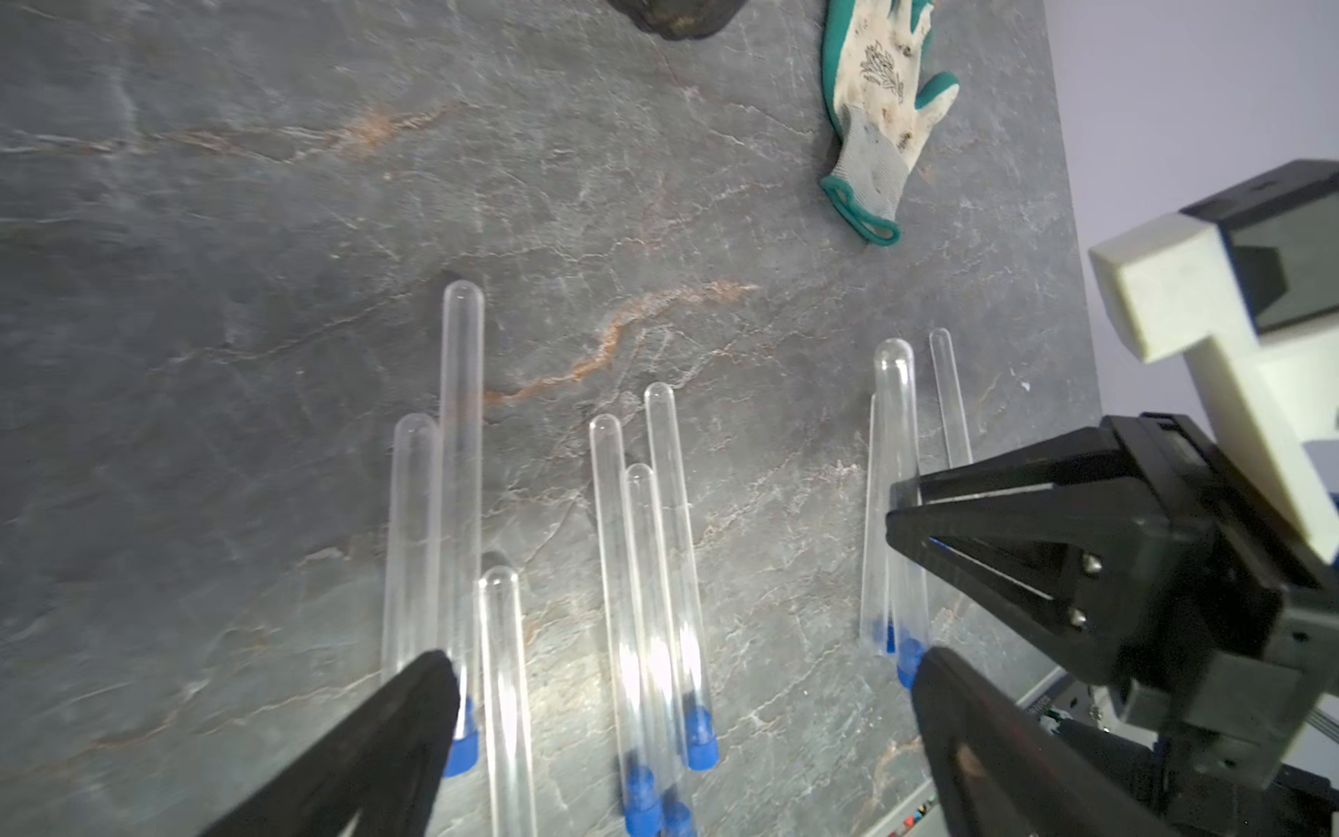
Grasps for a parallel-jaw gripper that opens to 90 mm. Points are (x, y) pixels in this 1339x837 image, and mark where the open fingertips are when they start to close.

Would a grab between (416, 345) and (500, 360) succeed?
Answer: Yes

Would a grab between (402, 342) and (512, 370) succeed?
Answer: Yes

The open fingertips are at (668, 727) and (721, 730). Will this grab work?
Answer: Yes

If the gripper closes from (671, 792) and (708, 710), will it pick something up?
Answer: No

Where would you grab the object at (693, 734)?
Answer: [[663, 728], [725, 734]]

